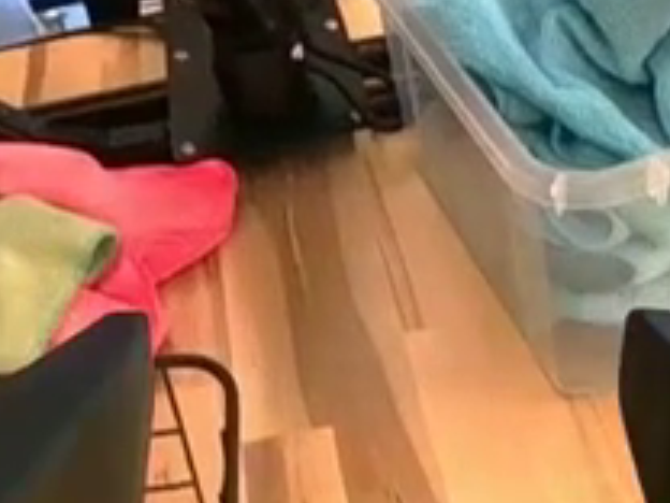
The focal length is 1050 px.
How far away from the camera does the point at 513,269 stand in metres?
0.50

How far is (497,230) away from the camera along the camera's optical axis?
502 mm

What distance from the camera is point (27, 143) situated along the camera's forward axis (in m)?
0.65

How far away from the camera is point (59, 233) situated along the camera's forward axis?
0.56m

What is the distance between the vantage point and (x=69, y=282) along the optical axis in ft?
1.79

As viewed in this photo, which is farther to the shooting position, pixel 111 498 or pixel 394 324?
pixel 394 324

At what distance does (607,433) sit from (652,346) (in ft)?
1.32

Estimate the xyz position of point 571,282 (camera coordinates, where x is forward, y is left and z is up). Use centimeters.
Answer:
(45.1, -10.1, -1.2)

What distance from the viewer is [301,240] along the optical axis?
0.60m

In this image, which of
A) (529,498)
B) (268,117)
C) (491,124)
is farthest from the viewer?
(268,117)

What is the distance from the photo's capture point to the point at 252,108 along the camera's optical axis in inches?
25.81

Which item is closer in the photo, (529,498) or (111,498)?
(111,498)

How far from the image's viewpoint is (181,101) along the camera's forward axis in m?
0.68

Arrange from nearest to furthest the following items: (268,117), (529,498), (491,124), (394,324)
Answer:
(491,124)
(529,498)
(394,324)
(268,117)

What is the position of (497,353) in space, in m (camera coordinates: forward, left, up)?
(0.526, -0.080, -0.049)

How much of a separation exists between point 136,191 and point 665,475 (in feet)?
1.77

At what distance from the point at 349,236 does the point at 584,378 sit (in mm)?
165

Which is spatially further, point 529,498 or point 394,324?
point 394,324

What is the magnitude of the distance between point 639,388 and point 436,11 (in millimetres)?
401

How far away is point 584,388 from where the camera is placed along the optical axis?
1.643 feet

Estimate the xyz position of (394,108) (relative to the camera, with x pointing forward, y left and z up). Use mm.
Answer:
(673, -38, 94)

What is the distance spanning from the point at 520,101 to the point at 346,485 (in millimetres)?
189

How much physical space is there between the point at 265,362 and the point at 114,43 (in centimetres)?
35.1
